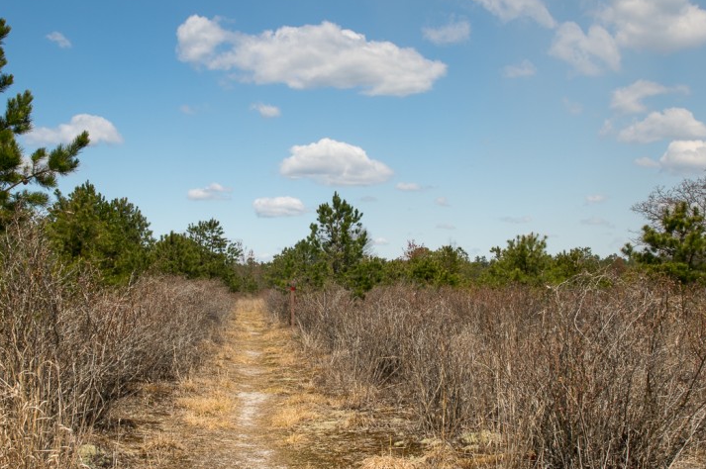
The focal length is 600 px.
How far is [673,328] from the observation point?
19.8ft

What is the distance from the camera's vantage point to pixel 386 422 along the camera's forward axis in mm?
8203

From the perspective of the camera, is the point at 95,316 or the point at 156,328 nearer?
the point at 95,316

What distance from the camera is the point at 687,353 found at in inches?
245

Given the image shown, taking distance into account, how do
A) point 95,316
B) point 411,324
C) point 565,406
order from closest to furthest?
1. point 565,406
2. point 95,316
3. point 411,324

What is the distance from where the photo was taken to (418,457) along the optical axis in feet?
21.2

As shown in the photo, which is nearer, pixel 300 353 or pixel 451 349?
pixel 451 349

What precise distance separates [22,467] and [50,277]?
2682 millimetres

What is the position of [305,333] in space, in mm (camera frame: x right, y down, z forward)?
(-1404, 2929, 17410)

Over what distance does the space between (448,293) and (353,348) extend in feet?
21.8

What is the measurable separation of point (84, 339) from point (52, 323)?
0.76 meters

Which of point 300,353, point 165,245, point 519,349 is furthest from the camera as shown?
point 165,245

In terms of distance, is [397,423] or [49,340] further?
[397,423]

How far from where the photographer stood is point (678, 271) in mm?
16995

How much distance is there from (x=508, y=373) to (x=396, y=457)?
1.69 metres

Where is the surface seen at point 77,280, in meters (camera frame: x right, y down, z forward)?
(-3.43, 0.58, 7.24)

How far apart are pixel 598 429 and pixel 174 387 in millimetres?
8049

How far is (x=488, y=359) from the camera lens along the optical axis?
21.5 ft

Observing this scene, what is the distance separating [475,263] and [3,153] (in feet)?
91.0

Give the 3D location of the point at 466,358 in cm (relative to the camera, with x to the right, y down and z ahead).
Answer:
(136, 150, 726)

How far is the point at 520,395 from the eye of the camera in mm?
5365

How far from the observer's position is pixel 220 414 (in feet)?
29.3

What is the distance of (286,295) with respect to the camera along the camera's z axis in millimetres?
29159
